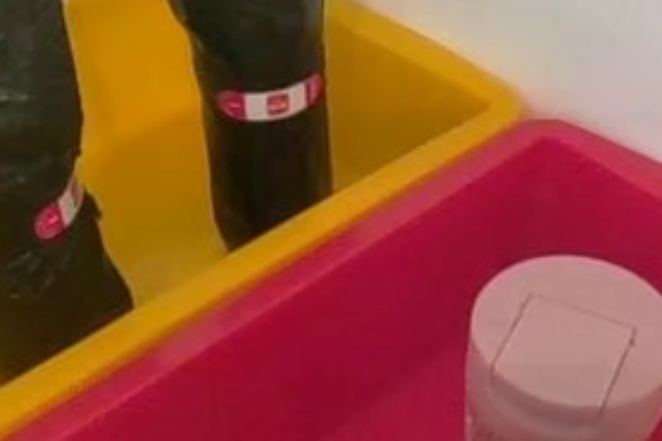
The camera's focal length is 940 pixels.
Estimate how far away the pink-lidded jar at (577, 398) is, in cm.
21.9
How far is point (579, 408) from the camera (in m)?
0.206
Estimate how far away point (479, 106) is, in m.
0.313
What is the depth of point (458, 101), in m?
0.320
